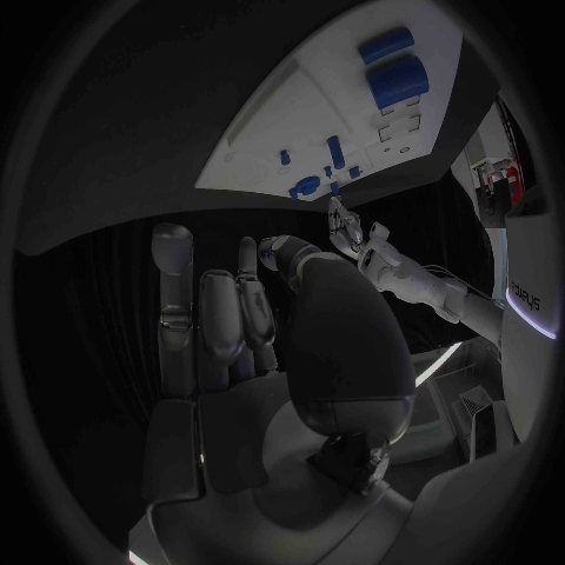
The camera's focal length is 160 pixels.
What distance separates the surface at <384, 191> from the camera?
[1] 28.2 cm
[2] 111.5 cm
[3] 56.0 cm
3
When you look at this picture and think about how far things are from the camera, which would you say is nearer, the surface at <351, 128> or the surface at <261, 174>?
[1] the surface at <261, 174>
[2] the surface at <351, 128>
2
What's the range from the camera to the surface at <299, 181>?
[1] 69.2 cm
[2] 33.9 cm
2
